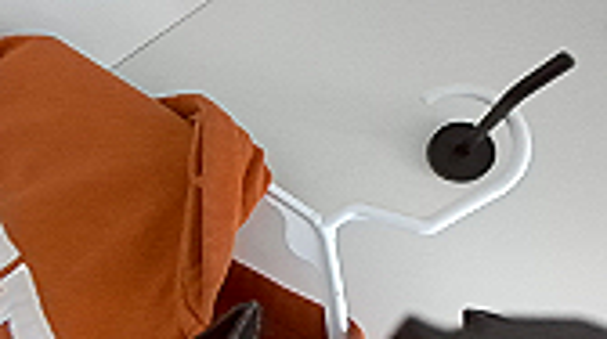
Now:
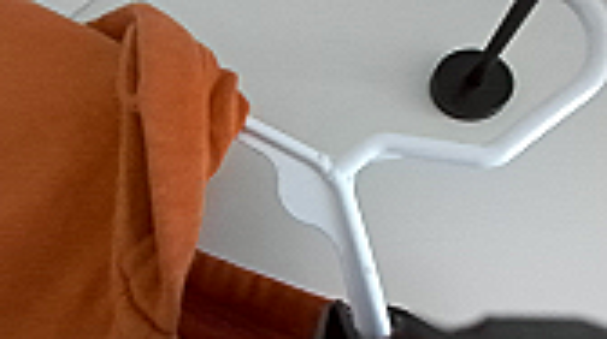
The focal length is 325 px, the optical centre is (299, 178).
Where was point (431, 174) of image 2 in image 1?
[417, 223]
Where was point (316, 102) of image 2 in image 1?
[332, 151]
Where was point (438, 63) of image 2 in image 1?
[435, 132]
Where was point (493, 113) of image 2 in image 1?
[475, 179]
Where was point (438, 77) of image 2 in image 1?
[434, 144]
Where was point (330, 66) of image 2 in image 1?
[347, 121]
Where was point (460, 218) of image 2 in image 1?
[435, 261]
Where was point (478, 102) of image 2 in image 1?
[465, 167]
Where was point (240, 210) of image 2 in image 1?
[263, 232]
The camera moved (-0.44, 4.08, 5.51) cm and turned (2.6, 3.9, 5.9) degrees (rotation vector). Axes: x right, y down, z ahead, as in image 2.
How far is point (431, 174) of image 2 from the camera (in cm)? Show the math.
Match in image 1: (417, 223)
Lens distortion: small
With the camera's turn undone = (417, 223) rotated by (-2.6, -3.9, -5.9) degrees = (398, 226)
Shift in y = 226 − 174 = 52 px
Pixels from centre = 226 − 178 = 48 px
Depth = (focal length × move down − pixels from centre × move ahead) / shift = (325 × 4.08 − 48 × 5.51) / 52 = (1326 − 264.48) / 52 = 1061.52 / 52 = 20.4 cm
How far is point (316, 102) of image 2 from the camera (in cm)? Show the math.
Match in image 1: (332, 151)
Lens distortion: small
With the camera's turn undone = (332, 151) rotated by (-2.6, -3.9, -5.9) degrees = (308, 164)
Shift in y = 164 − 102 = 62 px
Pixels from centre = 164 − 178 = -14 px
Depth = (focal length × move down − pixels from centre × move ahead) / shift = (325 × 4.08 − (-14) × 5.51) / 62 = (1326 − (-77.14)) / 62 = 1403.14 / 62 = 22.6 cm
